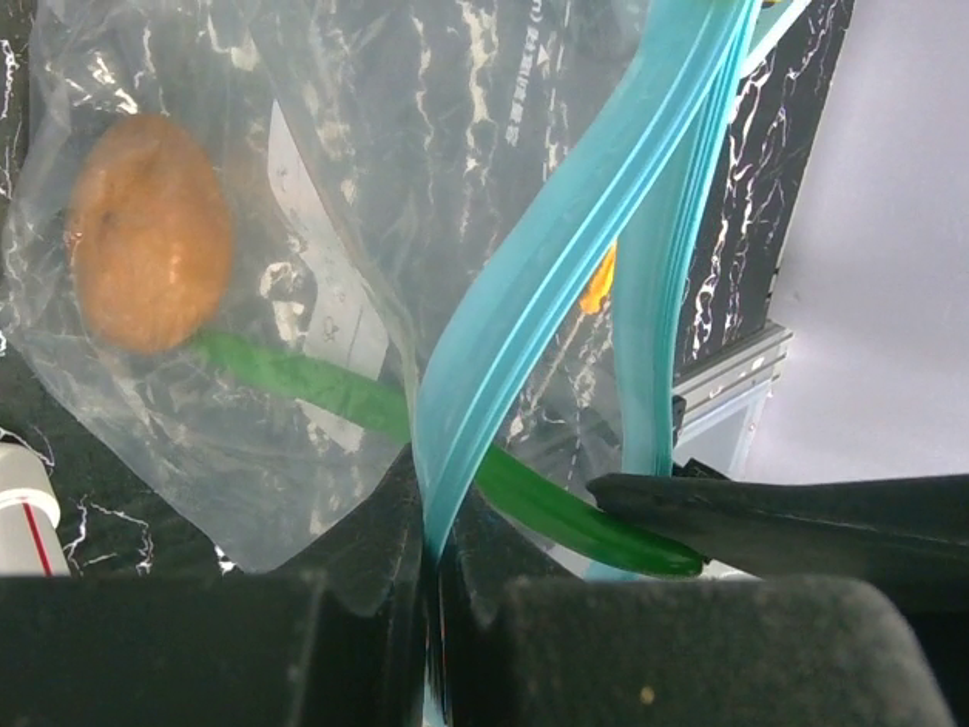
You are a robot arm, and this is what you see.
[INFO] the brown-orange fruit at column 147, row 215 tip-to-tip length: 11 centimeters
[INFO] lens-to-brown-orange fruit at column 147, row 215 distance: 28 centimeters
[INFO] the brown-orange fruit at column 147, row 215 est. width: 7 centimeters
